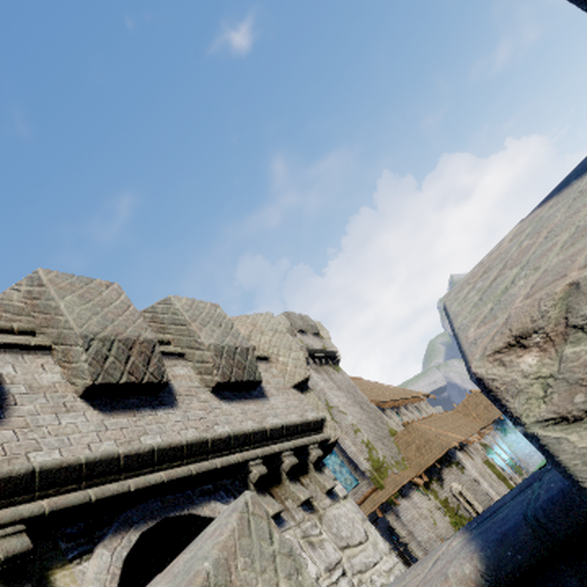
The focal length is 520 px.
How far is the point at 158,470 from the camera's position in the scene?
6214 mm

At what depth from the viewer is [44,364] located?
20.2 ft

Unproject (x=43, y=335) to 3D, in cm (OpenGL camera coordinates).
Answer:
(-314, -56, -650)

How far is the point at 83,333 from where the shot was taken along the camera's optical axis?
20.6 ft

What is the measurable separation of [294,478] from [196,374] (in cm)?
245

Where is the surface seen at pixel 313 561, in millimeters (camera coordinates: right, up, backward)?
(302, -4046, -7416)

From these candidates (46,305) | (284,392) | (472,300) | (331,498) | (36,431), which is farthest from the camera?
(284,392)

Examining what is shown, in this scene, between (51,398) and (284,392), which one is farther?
(284,392)

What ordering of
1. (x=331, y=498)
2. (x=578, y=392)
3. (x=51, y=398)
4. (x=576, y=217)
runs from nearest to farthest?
(x=578, y=392) → (x=576, y=217) → (x=51, y=398) → (x=331, y=498)

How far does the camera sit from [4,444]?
486 centimetres

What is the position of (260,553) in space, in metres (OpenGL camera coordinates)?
(-0.19, -1.47, -2.78)

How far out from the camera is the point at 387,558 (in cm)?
889

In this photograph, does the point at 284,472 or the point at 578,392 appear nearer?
the point at 578,392

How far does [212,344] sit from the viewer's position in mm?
8507

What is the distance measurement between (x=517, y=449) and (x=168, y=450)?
150 feet

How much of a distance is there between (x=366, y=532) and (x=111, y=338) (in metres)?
5.81

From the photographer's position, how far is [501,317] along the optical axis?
5.52ft

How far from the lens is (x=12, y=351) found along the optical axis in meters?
5.95

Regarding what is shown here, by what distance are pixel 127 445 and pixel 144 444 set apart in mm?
214

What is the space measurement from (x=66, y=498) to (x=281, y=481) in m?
4.25

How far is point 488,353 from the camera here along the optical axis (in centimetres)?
155

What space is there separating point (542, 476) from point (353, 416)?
33.0 metres

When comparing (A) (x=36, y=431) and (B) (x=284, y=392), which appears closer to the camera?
(A) (x=36, y=431)
